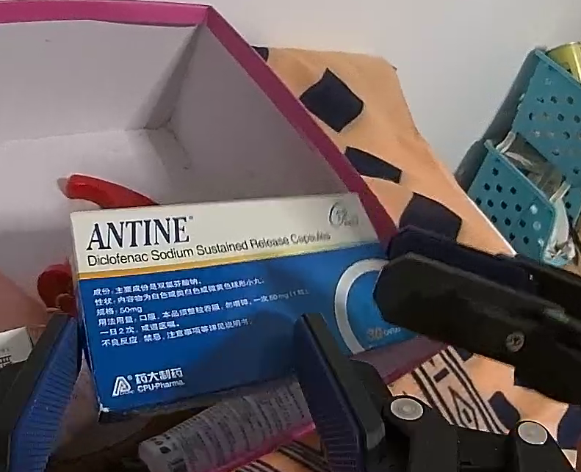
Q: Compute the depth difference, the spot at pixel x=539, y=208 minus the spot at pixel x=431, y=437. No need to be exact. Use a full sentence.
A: Behind the spot at pixel x=431, y=437, at a greater camera distance, sits the spot at pixel x=539, y=208, by 0.72 m.
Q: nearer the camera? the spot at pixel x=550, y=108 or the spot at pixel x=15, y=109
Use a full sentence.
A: Between the spot at pixel x=550, y=108 and the spot at pixel x=15, y=109, the one closer to the camera is the spot at pixel x=15, y=109.
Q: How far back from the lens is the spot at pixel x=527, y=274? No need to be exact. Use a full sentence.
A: In camera coordinates, the spot at pixel x=527, y=274 has a depth of 0.16 m.
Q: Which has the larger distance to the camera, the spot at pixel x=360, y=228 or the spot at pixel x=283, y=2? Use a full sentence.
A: Depth comparison of the spot at pixel x=360, y=228 and the spot at pixel x=283, y=2: the farther is the spot at pixel x=283, y=2.
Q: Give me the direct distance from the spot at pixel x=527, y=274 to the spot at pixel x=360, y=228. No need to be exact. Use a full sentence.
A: The 3D distance between the spot at pixel x=527, y=274 and the spot at pixel x=360, y=228 comes to 0.07 m.
